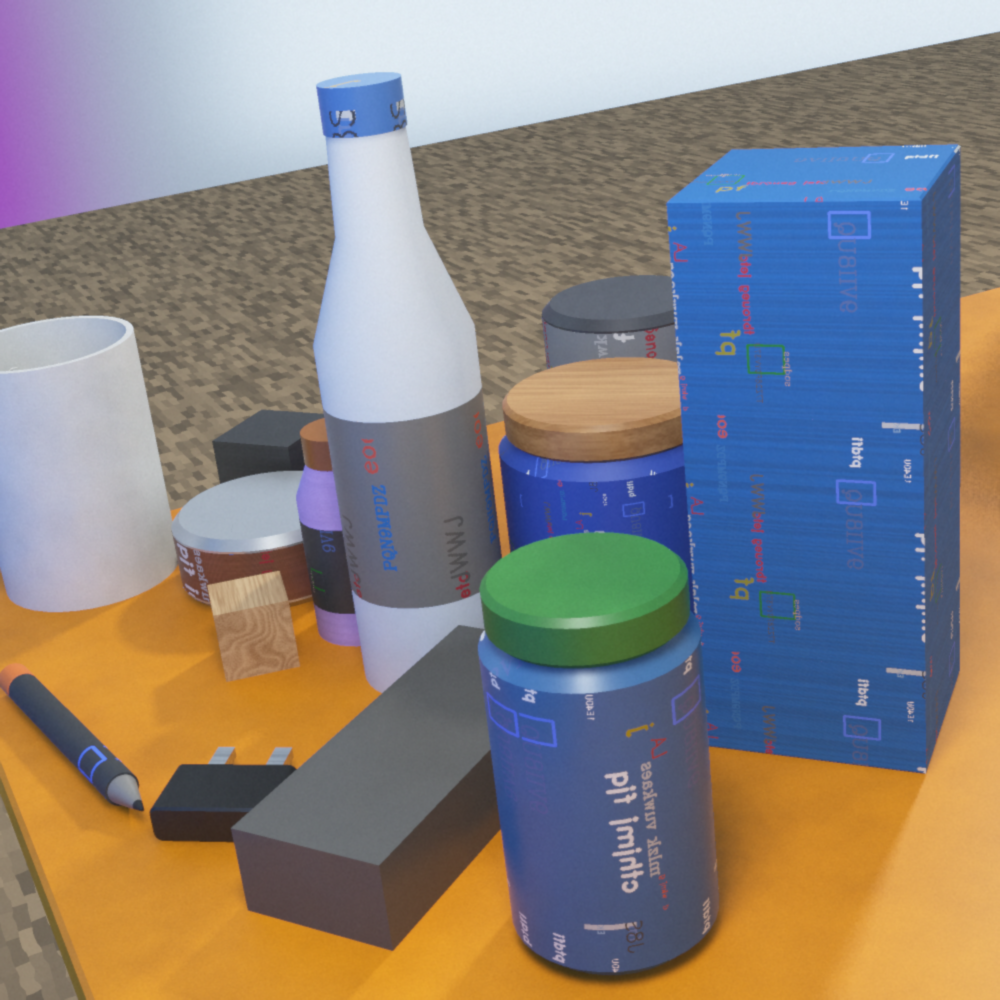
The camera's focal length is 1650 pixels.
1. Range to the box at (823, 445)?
0.520 meters
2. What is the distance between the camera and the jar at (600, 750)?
0.441 meters
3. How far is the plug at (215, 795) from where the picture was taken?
0.564 meters
